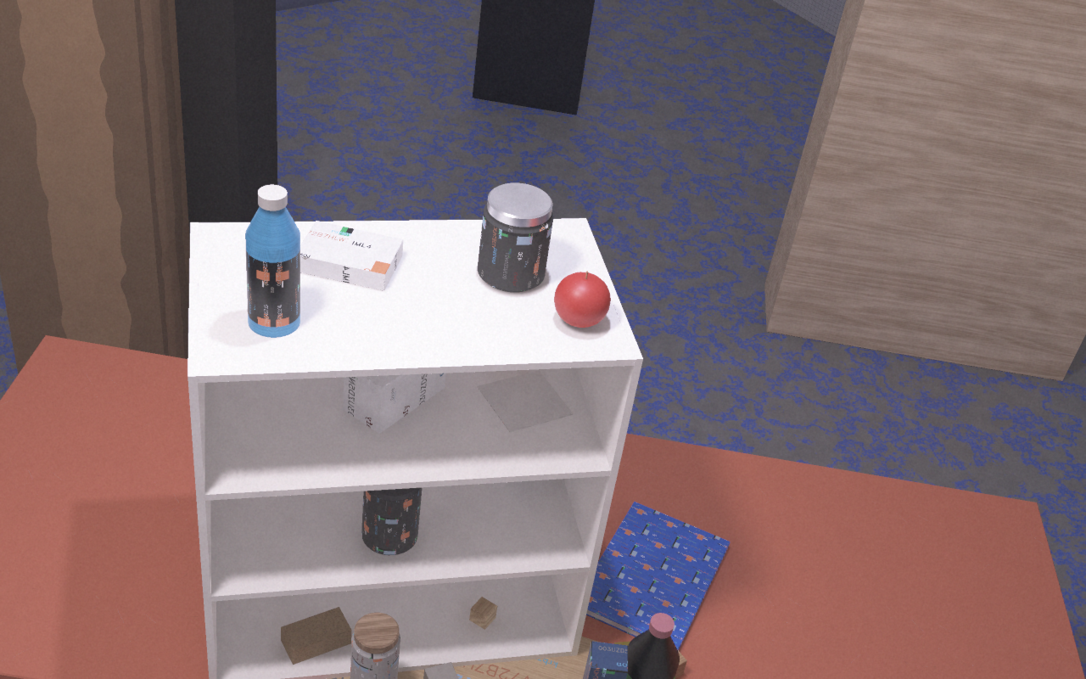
1. Not the pixel distance, the real one: how far is the box at pixel [316, 635] from the bottle at pixel [273, 266]? Use a full sentence.
From the box at pixel [316, 635] to the bottle at pixel [273, 266] it is 61cm.
2. Not the pixel distance, the real one: how far is the surface at [660, 362] from the book at pixel [654, 572]? Use a full sentence.
From the surface at [660, 362] to the book at pixel [654, 572] it is 150cm.
3. Not the pixel distance, the real one: how far is the surface at [366, 678] from the surface at [775, 279]? Use a full sentence.
From the surface at [366, 678] to the surface at [775, 279] it is 220cm.
4. Not the pixel distance, the real one: how far is the surface at [621, 509] from the surface at [345, 337]? Use a full sentence.
From the surface at [621, 509] to the surface at [345, 337] it is 76cm.
5. Not the pixel distance, the real one: how far is the surface at [870, 343] from the surface at [478, 373]? Use a full sentence.
From the surface at [870, 343] to the surface at [478, 373] it is 210cm.
